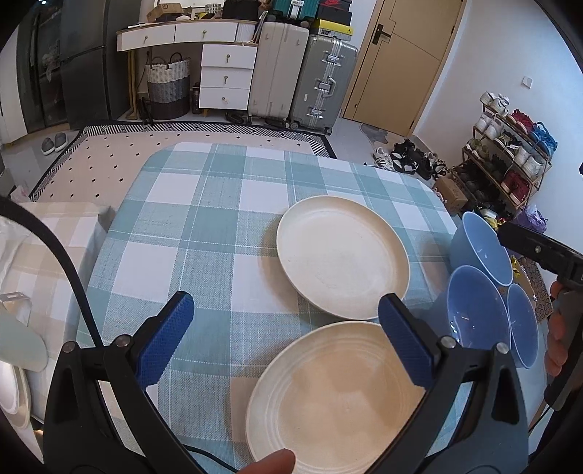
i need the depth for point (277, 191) roughly 36.9 centimetres
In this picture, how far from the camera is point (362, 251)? roughly 32.0 centimetres
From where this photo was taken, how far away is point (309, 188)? roughly 39.3 centimetres
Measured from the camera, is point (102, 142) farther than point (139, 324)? yes
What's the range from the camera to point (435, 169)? roughly 160.9 centimetres
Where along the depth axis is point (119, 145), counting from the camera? roughly 105.2 centimetres
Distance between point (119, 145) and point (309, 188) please roughly 135.4 centimetres
